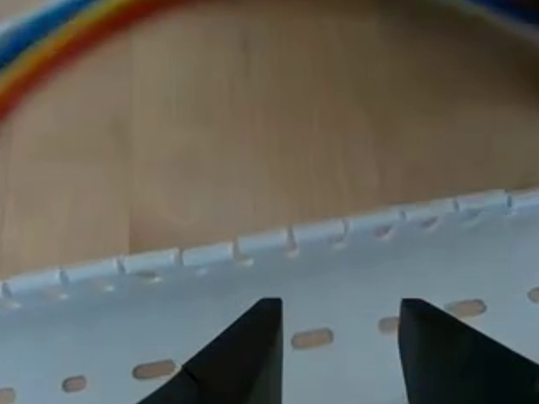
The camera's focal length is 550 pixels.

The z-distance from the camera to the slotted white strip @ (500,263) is 6.9 inches.
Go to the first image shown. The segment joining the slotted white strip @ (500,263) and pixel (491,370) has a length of 4.4 inches.
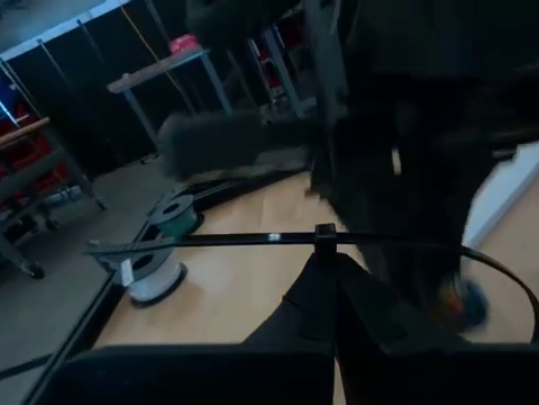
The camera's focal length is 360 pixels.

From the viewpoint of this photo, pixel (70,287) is 94.6 inches away.
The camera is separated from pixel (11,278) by 119.1 inches.
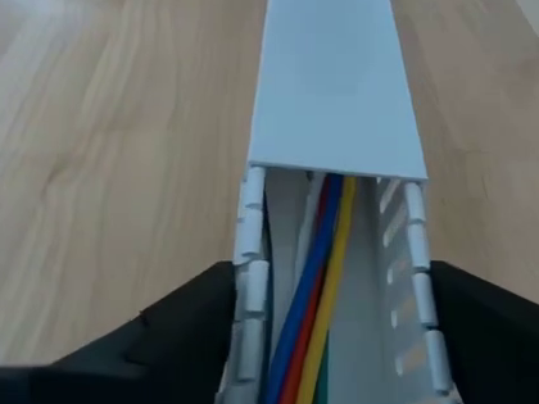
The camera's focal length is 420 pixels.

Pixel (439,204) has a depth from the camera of 6.7 inches.
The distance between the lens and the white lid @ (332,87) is 4.9 inches.
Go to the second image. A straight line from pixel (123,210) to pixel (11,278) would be 37.7 inches long.
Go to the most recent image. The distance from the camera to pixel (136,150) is 6.9 inches.
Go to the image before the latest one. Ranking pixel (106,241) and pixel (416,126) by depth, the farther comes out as pixel (106,241).
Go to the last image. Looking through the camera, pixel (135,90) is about 7.8 inches away.
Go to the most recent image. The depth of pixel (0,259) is 5.6 inches.
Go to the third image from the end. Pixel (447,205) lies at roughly 7.1 inches from the camera.
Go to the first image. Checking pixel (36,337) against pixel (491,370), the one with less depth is pixel (491,370).
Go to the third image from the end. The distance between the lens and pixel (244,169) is 7.4 inches.
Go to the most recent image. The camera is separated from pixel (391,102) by 4.9 inches.
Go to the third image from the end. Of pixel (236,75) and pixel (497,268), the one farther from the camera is pixel (236,75).
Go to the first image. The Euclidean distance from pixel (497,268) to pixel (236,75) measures 4.4 inches.
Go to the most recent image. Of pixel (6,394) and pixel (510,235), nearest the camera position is pixel (6,394).
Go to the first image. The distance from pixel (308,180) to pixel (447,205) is 1.9 inches.
